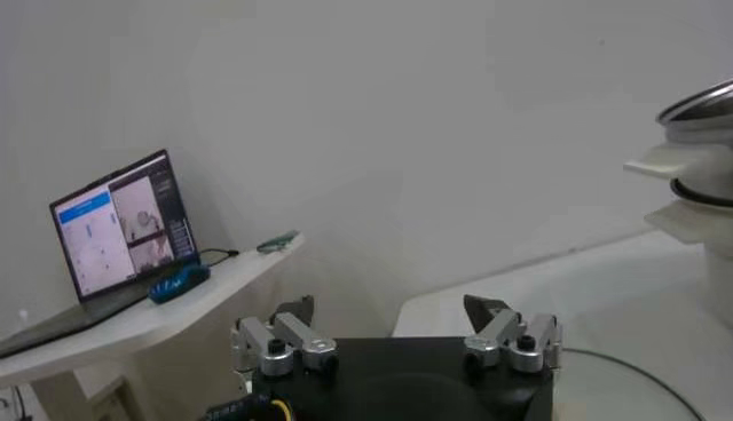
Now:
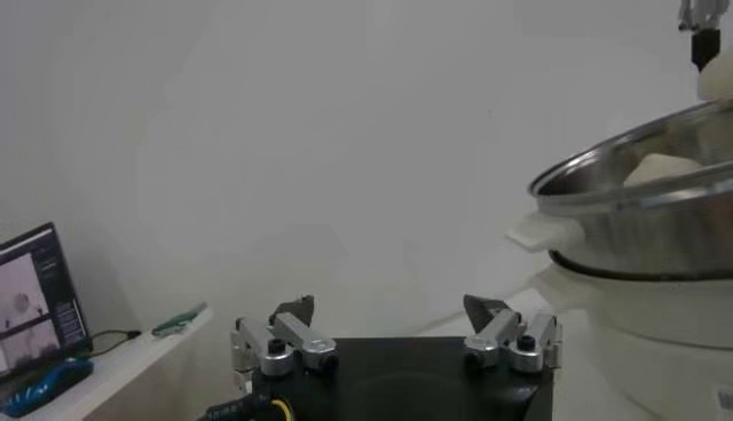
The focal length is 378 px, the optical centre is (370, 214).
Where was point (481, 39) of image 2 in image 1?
out of view
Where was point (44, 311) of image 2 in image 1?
[160, 227]
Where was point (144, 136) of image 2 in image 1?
[243, 69]
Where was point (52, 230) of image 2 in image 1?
[165, 156]
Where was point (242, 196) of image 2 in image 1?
[332, 130]
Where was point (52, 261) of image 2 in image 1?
[166, 183]
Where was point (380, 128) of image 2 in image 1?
[477, 62]
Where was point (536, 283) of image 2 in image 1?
[656, 220]
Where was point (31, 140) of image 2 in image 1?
[145, 73]
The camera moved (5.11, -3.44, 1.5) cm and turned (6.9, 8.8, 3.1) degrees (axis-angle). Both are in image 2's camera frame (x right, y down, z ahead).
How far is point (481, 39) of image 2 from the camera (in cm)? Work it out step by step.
Match in image 1: out of view, so can't triangulate
Depth by eye ≈ 64.3 cm
